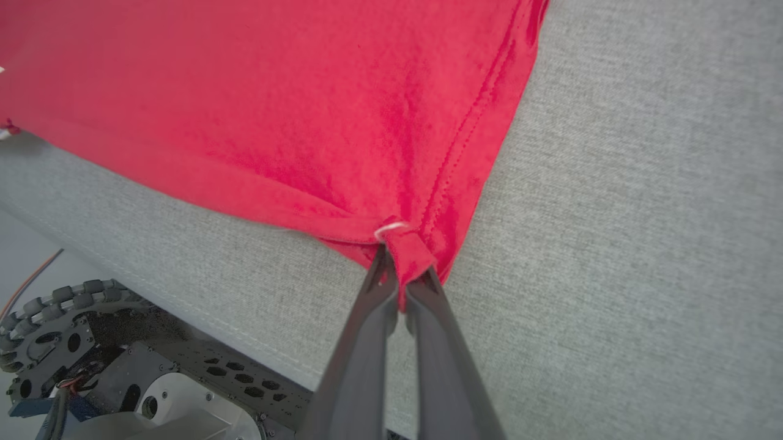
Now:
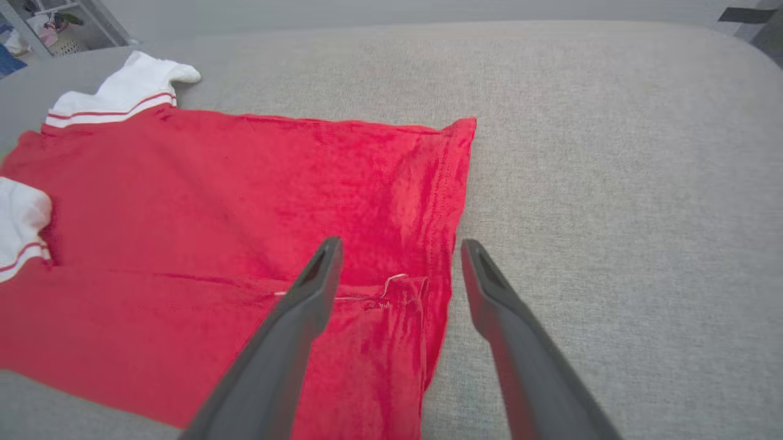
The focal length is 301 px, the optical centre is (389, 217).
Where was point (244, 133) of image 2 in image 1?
out of view
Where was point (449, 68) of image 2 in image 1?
out of view
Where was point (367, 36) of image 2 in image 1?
out of view
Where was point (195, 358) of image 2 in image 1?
[284, 68]
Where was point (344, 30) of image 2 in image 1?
out of view
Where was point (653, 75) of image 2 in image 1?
out of view
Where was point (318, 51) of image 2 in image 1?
out of view
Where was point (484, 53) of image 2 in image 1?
out of view
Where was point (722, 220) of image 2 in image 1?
out of view
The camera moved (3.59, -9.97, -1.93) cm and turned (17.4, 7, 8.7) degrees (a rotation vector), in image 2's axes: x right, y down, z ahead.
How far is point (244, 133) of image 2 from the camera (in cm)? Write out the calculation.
Same point in image 1: out of view, so can't triangulate
Estimated depth ≈ 25.2 cm
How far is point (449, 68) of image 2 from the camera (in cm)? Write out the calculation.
Same point in image 1: out of view, so can't triangulate
Estimated depth ≈ 27.3 cm
